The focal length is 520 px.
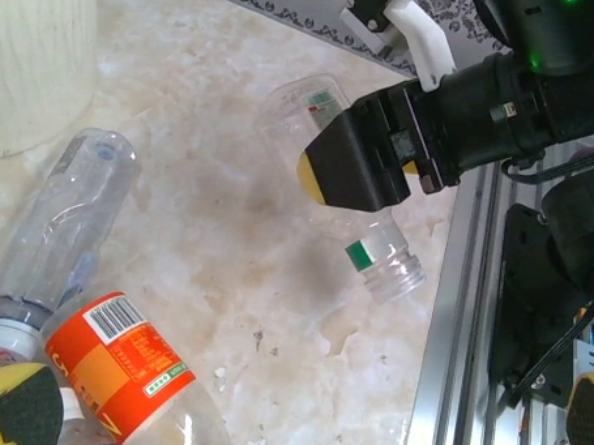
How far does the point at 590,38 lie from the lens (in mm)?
205

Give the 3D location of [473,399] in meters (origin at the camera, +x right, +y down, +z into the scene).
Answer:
(0.140, 0.141, 0.408)

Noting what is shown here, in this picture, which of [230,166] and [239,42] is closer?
[230,166]

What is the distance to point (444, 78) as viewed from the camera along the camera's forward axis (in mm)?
283

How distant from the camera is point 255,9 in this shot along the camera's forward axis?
2.336 feet

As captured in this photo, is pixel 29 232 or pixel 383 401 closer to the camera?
pixel 29 232

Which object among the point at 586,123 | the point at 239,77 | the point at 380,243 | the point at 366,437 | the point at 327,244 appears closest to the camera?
the point at 586,123

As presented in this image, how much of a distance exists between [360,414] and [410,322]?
3.57 inches

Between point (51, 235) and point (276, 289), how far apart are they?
0.17 metres

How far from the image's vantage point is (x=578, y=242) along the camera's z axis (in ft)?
1.18

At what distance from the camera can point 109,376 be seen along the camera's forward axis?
300 mm

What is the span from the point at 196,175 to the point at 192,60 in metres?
0.16

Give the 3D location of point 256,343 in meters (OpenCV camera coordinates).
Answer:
(-0.030, 0.091, 0.391)

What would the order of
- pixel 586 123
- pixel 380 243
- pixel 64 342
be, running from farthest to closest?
pixel 380 243 > pixel 64 342 > pixel 586 123

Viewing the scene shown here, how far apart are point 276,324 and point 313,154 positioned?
6.27 inches

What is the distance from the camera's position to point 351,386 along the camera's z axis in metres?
0.39

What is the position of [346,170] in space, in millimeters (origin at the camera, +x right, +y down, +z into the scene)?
(28, -30, 291)

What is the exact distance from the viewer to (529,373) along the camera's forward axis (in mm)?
410

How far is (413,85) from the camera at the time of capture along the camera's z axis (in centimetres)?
27.4

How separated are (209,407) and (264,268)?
0.437ft

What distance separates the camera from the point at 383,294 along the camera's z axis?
35.1cm

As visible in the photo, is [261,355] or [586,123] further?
[261,355]

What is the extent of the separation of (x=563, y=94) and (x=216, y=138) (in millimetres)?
328
